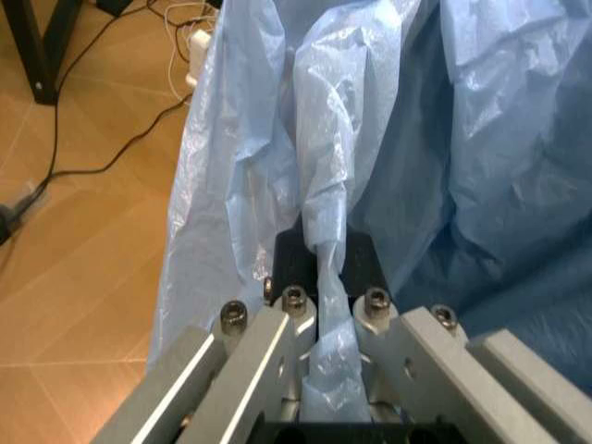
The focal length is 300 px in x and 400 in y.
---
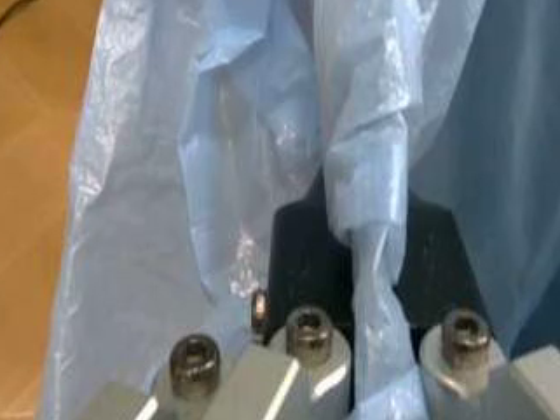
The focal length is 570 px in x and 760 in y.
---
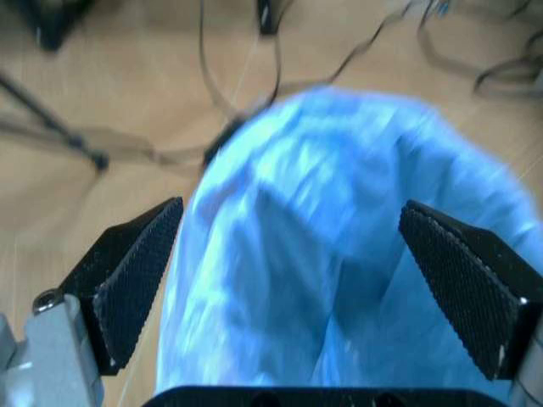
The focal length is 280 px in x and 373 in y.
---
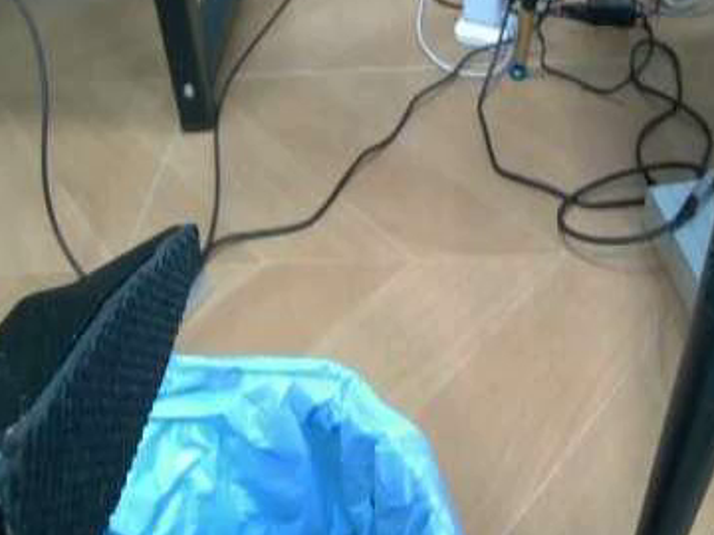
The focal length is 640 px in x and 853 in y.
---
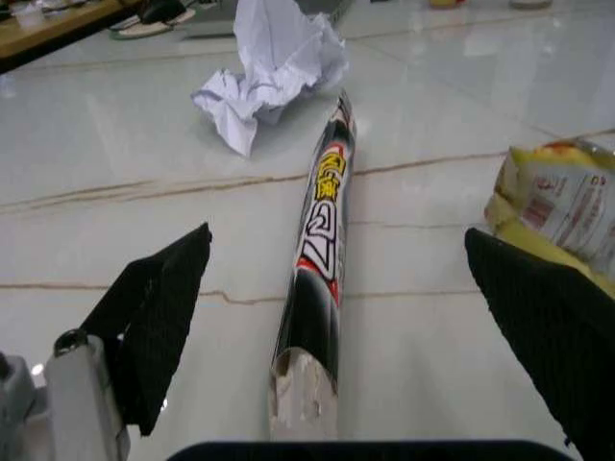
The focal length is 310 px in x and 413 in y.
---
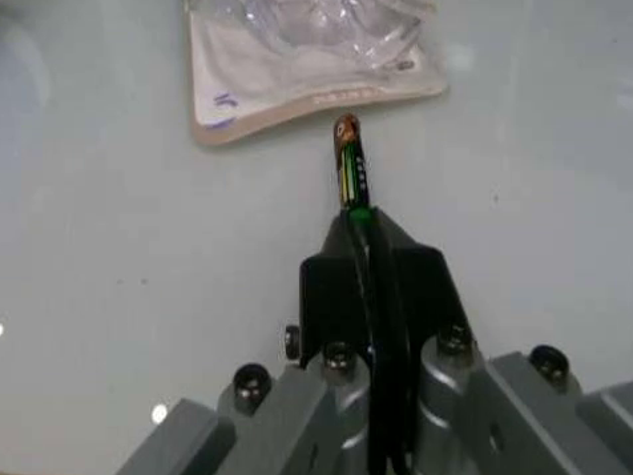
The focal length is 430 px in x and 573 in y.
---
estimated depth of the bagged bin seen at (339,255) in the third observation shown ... 0.32m
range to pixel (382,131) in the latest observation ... 0.16m
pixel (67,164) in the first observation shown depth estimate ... 0.92m
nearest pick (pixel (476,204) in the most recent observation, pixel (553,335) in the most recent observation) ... pixel (553,335) in the most recent observation
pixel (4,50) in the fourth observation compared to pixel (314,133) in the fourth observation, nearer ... pixel (314,133) in the fourth observation
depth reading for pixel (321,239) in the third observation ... 0.30m
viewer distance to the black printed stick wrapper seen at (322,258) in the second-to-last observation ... 0.14m
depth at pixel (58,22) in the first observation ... 1.08m
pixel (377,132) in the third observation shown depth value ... 0.24m
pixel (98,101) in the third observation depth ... 0.81m
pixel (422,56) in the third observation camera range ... 0.70m
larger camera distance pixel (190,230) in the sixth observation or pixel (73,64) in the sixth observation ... pixel (73,64) in the sixth observation
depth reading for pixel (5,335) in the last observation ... 0.11m
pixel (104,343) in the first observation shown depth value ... 0.74m
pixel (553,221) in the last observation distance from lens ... 0.13m
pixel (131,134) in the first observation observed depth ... 1.04m
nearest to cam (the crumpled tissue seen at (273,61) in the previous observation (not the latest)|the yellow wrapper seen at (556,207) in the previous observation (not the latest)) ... the yellow wrapper
